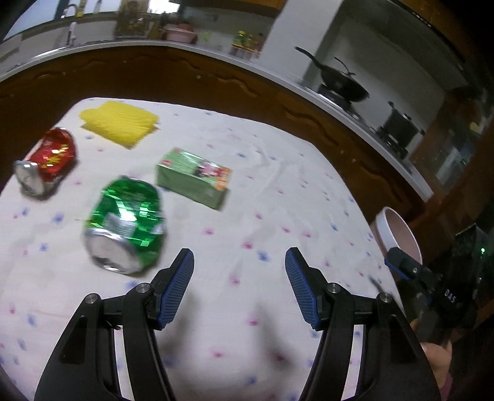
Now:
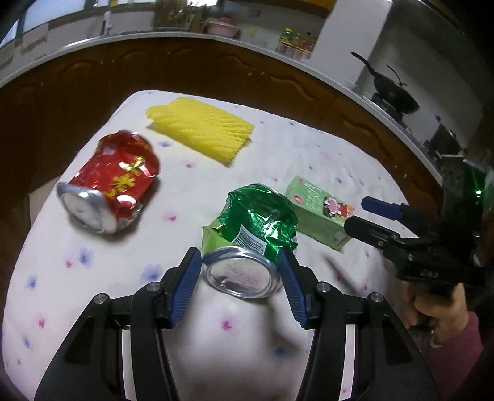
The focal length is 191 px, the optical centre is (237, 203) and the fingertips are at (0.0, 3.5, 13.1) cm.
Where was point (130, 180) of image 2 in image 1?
[56, 159]
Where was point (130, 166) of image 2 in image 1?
[58, 151]
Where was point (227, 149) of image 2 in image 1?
[130, 136]
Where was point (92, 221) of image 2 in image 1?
[31, 185]
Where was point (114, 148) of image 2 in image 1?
[50, 140]
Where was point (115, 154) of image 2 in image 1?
[51, 144]
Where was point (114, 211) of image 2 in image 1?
[42, 177]
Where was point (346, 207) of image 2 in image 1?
[224, 169]
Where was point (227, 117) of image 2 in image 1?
[138, 113]
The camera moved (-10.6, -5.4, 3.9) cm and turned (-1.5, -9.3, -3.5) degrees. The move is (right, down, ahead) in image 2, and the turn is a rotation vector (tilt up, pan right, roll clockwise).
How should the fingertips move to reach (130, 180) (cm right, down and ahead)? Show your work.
Match in image 1: (56, 159)
Lens distortion: too large to triangulate
Estimated depth ≈ 15.0 cm
Right of the camera ≈ -9.5 cm
Down from the camera ≈ -2.0 cm
From the fingertips = (right, down, depth) - fingertips = (-9.5, -2.0, 15.0) - (0.0, 3.5, 13.1) = (-9.5, -5.5, 1.9) cm
Between the fingers? no
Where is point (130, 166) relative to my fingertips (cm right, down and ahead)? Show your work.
Match in image 1: (58, 151)
Lens distortion: too large to triangulate
Estimated depth ≈ 15.6 cm
Right of the camera ≈ -10.0 cm
Down from the camera ≈ -3.4 cm
From the fingertips = (right, down, depth) - fingertips = (-10.0, -3.4, 15.6) - (0.0, 3.5, 13.1) = (-10.0, -6.9, 2.5) cm
Between the fingers? no
